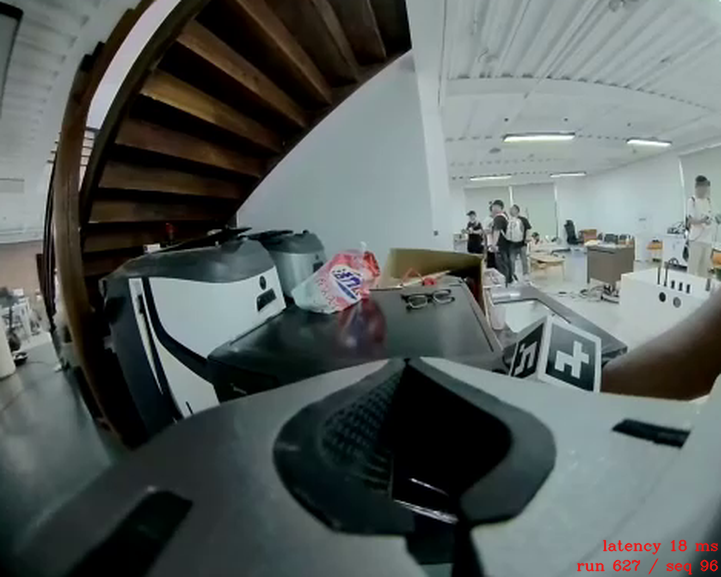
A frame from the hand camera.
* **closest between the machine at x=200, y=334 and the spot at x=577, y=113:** the machine at x=200, y=334
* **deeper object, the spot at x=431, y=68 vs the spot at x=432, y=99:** the spot at x=432, y=99
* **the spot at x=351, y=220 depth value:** 1.77 m
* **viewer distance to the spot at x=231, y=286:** 0.74 m
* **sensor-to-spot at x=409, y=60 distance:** 1.27 m
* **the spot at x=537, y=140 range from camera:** 2.56 m
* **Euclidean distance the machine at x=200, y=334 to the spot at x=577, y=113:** 4.49 m
